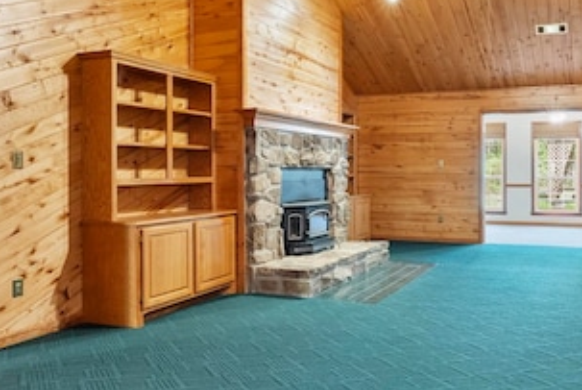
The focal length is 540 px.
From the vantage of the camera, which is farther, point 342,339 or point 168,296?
point 168,296

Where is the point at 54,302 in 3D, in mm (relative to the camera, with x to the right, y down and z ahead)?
(-1703, 794, 4586)

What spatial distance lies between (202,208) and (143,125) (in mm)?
980

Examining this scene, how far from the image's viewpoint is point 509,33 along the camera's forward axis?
687cm

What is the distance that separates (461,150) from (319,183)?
3.20 metres

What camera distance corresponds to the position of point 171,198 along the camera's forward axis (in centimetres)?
540

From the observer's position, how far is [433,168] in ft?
29.1

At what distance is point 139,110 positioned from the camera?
5028 millimetres

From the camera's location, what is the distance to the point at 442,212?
8.85 meters

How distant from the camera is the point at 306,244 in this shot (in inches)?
242

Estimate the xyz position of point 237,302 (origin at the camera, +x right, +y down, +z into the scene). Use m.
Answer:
(-0.44, 0.97, 5.19)

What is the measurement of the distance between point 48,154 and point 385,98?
6.01 metres

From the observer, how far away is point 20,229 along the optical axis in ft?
14.2

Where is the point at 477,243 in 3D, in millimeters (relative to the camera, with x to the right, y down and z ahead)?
(3051, 785, 8430)

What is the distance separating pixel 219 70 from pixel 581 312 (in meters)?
4.01

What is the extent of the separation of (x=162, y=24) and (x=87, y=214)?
1.86m

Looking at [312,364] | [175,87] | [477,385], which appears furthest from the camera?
[175,87]

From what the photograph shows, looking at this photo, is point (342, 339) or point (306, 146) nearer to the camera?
point (342, 339)

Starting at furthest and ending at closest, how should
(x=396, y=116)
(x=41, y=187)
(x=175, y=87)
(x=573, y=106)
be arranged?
(x=396, y=116), (x=573, y=106), (x=175, y=87), (x=41, y=187)

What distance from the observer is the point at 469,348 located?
351 cm

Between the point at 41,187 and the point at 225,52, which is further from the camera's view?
the point at 225,52

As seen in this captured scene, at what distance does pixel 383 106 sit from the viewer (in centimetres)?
927

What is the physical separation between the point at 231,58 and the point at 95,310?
8.24 feet
